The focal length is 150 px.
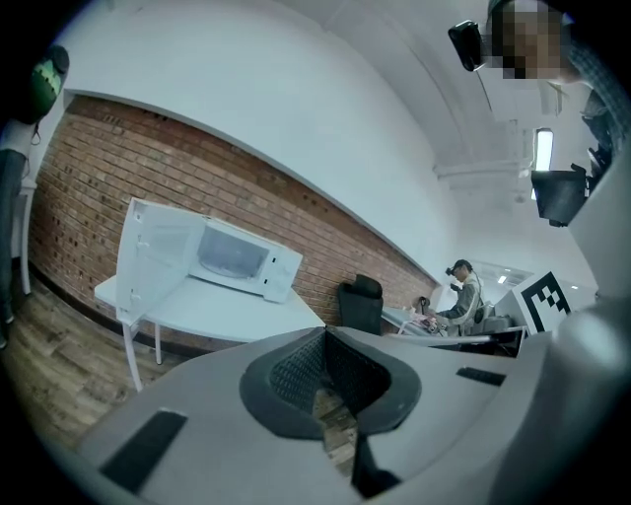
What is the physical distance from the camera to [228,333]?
36.2cm

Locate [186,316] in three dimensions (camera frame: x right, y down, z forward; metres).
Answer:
(-0.381, 0.186, 0.326)

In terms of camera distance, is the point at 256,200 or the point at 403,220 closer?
the point at 256,200

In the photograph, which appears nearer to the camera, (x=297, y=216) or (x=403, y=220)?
(x=297, y=216)

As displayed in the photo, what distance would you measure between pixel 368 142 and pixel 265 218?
40.14 inches

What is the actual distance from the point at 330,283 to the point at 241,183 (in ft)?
3.274

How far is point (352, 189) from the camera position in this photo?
1032 mm

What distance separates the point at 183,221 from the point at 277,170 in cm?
72.6

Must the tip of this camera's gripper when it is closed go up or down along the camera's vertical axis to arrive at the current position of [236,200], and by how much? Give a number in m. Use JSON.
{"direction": "up", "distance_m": 0.363}

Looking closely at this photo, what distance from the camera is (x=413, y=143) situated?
4.414 feet

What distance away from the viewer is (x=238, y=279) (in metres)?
0.625

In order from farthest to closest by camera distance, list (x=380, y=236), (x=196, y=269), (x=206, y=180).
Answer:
(x=380, y=236), (x=206, y=180), (x=196, y=269)

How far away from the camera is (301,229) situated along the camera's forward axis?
41.08 inches

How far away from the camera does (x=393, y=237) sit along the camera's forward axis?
1354mm

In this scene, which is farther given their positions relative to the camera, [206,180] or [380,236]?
[380,236]

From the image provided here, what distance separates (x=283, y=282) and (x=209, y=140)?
3.132ft

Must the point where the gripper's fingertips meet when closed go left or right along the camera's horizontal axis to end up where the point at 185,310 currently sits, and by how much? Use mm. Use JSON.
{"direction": "left", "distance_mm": 408}

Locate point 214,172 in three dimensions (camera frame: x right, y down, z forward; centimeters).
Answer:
(-62.1, -47.3, 71.6)

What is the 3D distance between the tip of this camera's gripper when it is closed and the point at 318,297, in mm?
1149

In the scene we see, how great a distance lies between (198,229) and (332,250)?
3.047 feet

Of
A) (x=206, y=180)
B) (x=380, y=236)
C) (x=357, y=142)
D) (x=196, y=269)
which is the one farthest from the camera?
(x=380, y=236)

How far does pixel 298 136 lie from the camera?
779mm

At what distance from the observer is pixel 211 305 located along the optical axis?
0.433m

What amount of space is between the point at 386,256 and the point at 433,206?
1.090 m

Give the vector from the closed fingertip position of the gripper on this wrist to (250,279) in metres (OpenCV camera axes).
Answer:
(-0.338, 0.082, 0.569)

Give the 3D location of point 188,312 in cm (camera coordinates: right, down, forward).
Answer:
(-39.0, 18.1, 34.4)

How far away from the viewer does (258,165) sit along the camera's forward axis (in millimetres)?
830
